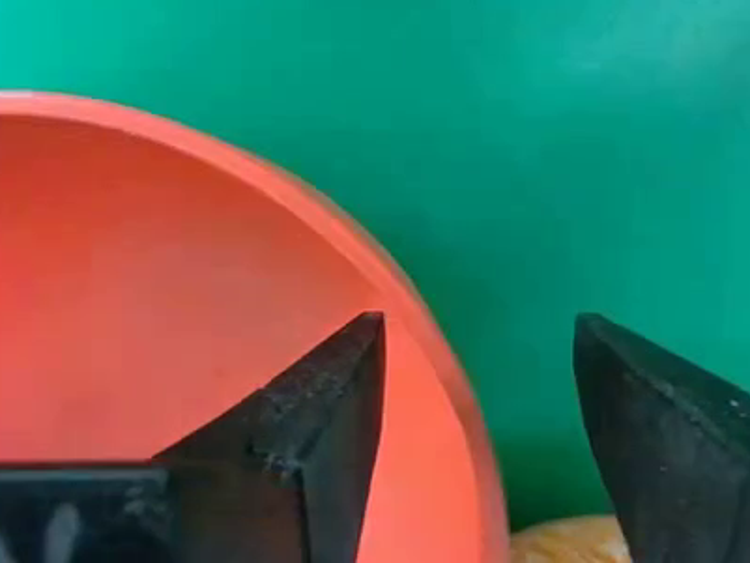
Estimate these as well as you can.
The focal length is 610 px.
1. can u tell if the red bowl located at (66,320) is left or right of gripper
left
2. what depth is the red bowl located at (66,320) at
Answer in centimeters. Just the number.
15.1
